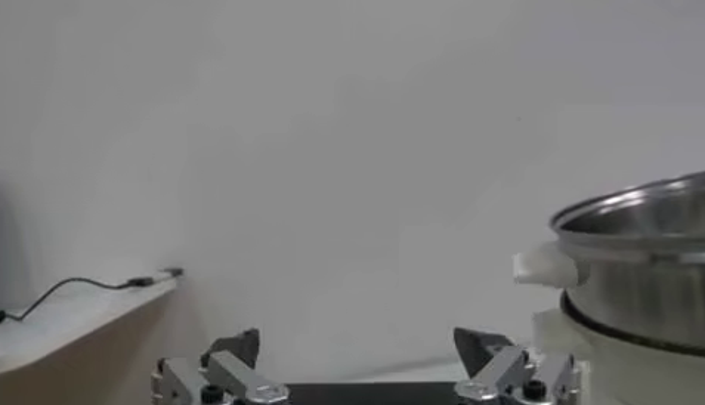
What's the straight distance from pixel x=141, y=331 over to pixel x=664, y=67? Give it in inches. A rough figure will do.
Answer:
approx. 34in
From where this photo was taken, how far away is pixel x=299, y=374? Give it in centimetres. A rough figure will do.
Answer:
approx. 75cm
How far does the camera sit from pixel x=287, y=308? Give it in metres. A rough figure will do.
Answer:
approx. 0.75m
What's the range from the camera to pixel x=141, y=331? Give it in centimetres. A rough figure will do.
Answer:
approx. 77cm
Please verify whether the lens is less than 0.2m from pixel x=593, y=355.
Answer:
no
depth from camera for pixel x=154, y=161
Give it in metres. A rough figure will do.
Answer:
approx. 0.75m
